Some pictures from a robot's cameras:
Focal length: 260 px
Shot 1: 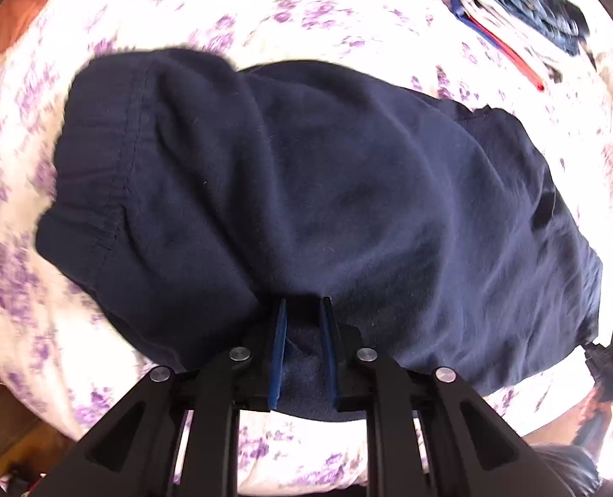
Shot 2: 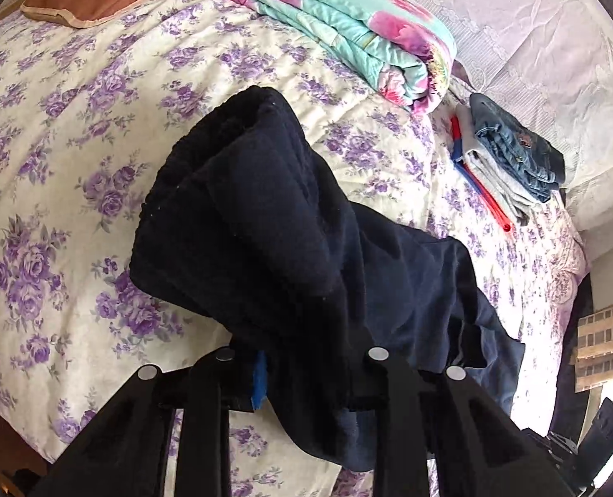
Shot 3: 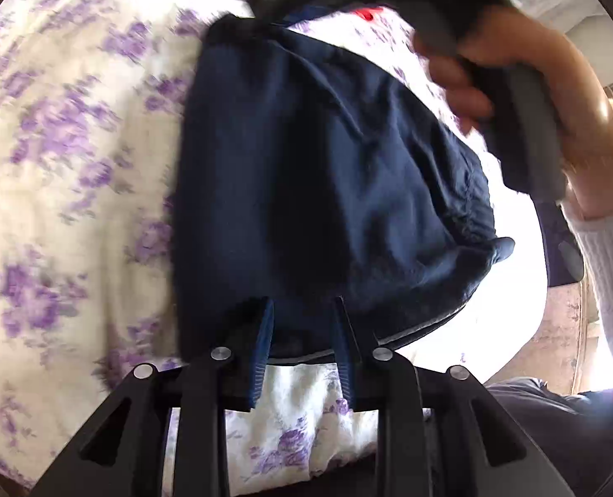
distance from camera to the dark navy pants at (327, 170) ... 14.3 cm
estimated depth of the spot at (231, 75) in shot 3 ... 13.0 cm
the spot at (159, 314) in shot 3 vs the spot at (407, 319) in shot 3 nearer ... The spot at (159, 314) in shot 3
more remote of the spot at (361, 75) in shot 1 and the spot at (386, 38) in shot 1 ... The spot at (386, 38) in shot 1
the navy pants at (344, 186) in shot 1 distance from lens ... 11.8 cm
